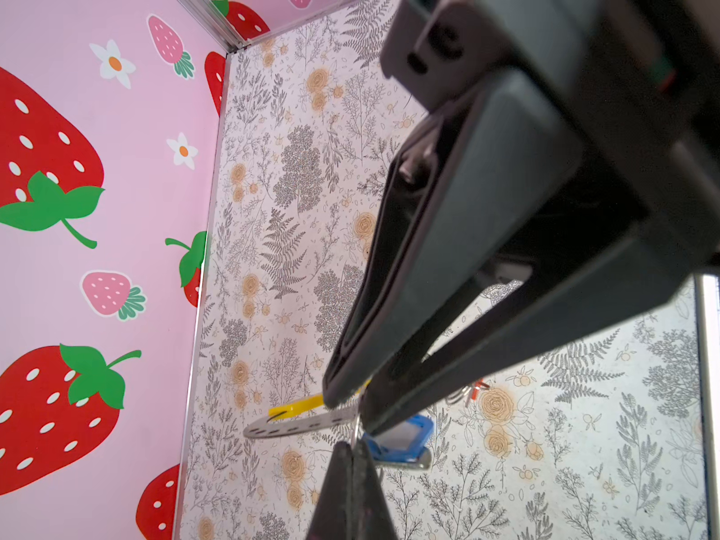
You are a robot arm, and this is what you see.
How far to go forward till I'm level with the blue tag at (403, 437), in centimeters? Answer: Approx. 2.1 cm.
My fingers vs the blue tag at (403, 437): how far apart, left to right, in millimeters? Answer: That's 21 mm to the right.
